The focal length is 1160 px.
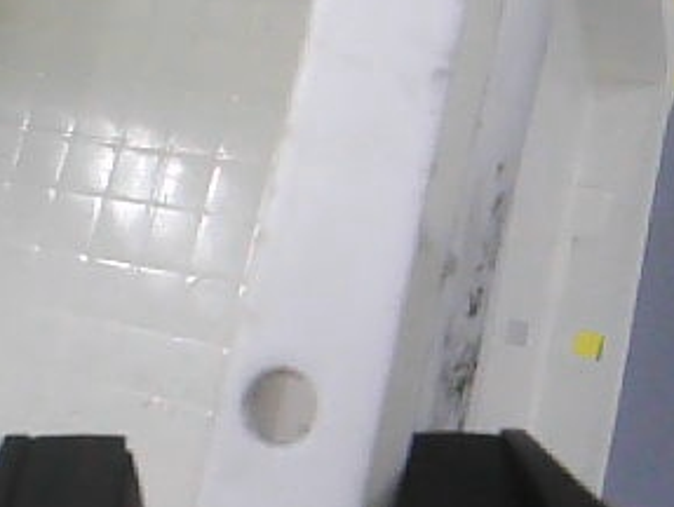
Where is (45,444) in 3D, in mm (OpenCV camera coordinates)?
(-27, 18, 106)

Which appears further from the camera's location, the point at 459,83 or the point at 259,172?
the point at 259,172

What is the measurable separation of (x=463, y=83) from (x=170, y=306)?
0.934ft

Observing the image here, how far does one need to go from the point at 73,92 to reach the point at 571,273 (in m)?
0.199

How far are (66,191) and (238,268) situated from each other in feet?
0.263

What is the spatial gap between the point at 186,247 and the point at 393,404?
29.6 centimetres

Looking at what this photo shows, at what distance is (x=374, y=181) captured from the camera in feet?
0.338

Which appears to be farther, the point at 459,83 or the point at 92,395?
the point at 92,395

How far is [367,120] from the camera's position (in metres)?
0.105

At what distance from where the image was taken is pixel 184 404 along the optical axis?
36.2 centimetres

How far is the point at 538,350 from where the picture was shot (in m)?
0.312

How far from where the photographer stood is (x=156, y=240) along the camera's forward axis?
0.396 metres

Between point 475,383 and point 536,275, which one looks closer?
point 475,383

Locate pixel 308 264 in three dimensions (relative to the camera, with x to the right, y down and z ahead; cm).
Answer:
(-0.2, 0.1, 10.2)

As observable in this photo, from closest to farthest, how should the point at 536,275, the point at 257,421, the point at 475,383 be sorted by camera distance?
the point at 257,421 < the point at 475,383 < the point at 536,275

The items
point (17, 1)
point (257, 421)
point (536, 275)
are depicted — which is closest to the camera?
point (257, 421)

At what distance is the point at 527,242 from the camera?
279mm

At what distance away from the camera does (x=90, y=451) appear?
0.105 metres

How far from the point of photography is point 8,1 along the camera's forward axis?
1.542 feet

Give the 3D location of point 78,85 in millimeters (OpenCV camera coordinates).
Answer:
(-95, -62, 418)

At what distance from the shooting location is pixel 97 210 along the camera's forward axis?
410mm

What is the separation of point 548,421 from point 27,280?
0.661 ft
